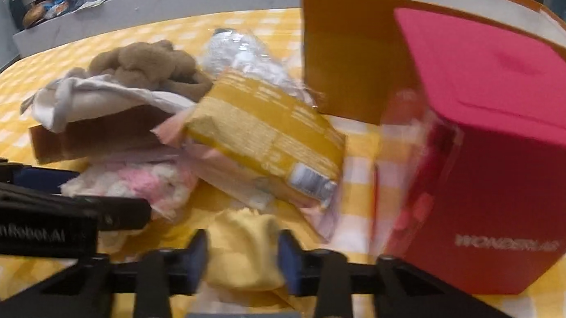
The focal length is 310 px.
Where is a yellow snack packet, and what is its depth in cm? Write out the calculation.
Position in the image: (263, 136)
Edges: (198, 104), (341, 174)
Size in pixels = √((341 - 198)² + (174 - 104)²) = 159 px
True size ≈ 10.0 cm
Depth = focal length × true size / size in pixels = 310 × 10.0 / 159 = 19.5 cm
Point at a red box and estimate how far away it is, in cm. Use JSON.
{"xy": [484, 169], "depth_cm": 7.9}
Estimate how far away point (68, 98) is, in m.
0.152
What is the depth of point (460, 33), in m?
0.123
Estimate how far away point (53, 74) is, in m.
0.465
